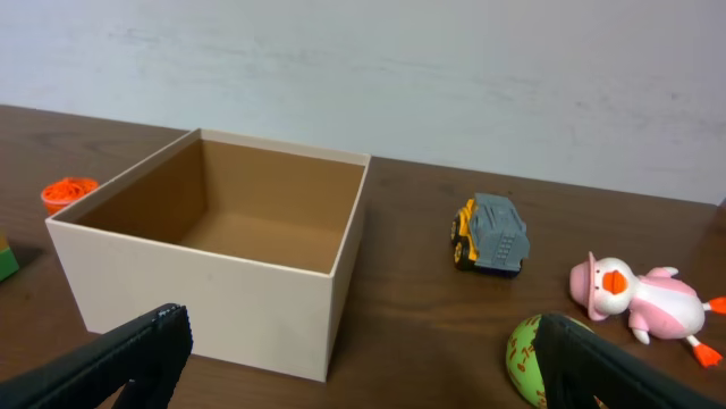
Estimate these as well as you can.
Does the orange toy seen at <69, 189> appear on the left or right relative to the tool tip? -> left
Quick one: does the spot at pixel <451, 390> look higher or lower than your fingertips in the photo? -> lower
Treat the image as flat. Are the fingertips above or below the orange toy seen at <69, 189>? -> below
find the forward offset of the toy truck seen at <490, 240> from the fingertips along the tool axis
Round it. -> 23 centimeters
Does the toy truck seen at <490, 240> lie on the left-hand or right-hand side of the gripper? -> right
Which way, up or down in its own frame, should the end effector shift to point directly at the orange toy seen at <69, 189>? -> down
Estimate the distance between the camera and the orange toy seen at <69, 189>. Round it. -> 39 centimeters
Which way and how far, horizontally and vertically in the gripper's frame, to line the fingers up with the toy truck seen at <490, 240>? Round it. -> 12 centimeters to the right and 10 centimeters down
